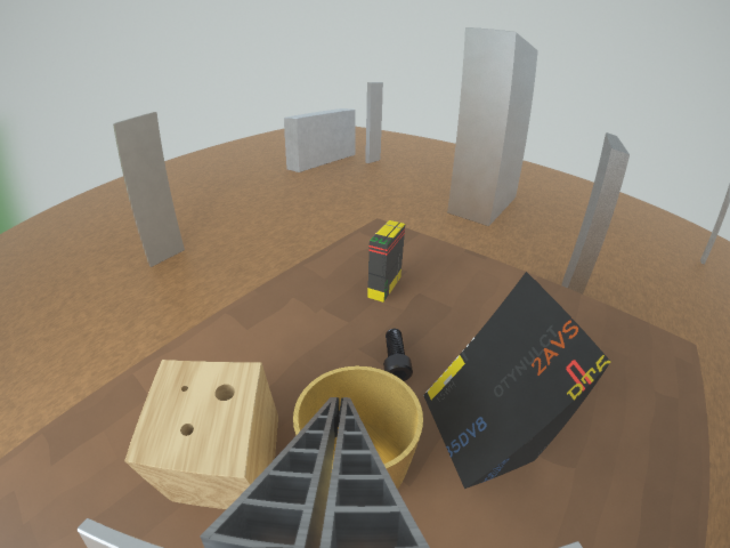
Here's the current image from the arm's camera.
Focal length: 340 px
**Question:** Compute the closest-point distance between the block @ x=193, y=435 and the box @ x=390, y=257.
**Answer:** ~18 cm

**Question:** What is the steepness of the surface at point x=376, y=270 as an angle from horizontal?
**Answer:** ~90°

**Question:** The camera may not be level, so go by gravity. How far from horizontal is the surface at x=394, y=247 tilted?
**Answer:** ~89°

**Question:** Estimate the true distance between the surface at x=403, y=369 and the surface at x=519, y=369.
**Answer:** ~10 cm

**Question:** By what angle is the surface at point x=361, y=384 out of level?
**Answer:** ~89°

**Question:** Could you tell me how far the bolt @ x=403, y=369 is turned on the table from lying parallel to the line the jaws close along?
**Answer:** ~89°

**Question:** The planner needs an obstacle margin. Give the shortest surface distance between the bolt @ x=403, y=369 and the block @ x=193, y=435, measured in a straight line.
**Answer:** ~10 cm

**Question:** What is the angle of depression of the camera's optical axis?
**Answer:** ~34°

